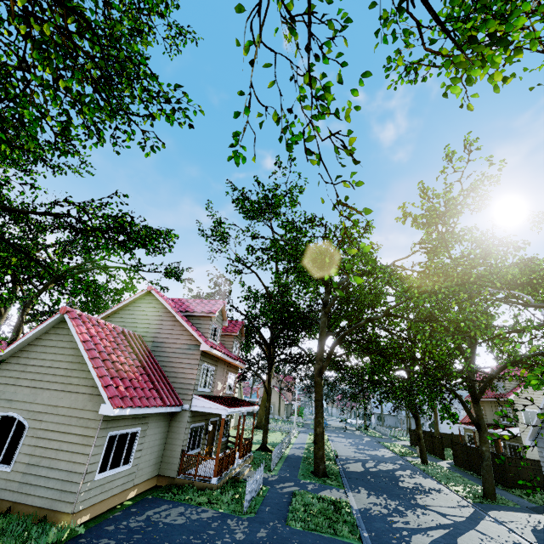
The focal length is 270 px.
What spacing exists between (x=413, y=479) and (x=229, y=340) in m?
16.6

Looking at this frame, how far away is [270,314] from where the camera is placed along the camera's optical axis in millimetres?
22078

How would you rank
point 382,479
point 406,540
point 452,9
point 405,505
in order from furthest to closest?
point 382,479 → point 405,505 → point 406,540 → point 452,9

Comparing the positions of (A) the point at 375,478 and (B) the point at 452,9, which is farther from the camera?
(A) the point at 375,478

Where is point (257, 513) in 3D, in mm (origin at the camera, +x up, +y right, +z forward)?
(-9641, -593, 10844)

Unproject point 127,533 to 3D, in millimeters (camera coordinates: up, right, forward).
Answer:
(-7875, -4367, 8195)

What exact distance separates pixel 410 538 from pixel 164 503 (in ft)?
31.5

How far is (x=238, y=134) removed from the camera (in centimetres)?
451

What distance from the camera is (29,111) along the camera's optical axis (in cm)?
535

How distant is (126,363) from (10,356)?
14.0 ft

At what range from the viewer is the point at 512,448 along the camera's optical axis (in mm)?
25875

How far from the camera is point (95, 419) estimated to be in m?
9.33

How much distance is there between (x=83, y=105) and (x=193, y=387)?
12.6 meters

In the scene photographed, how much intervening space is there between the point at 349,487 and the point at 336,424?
54.7 metres

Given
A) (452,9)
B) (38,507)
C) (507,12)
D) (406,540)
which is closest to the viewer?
(452,9)

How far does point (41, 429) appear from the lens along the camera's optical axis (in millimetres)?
9445

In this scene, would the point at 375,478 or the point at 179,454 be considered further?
the point at 375,478

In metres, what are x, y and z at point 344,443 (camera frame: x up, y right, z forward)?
(-21.76, 9.23, 34.56)

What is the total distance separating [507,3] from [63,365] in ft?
53.9

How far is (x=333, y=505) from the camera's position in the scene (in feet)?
41.8

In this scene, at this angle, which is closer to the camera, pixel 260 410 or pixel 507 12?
pixel 507 12

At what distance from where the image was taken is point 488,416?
29500mm

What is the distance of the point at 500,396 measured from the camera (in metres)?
25.5
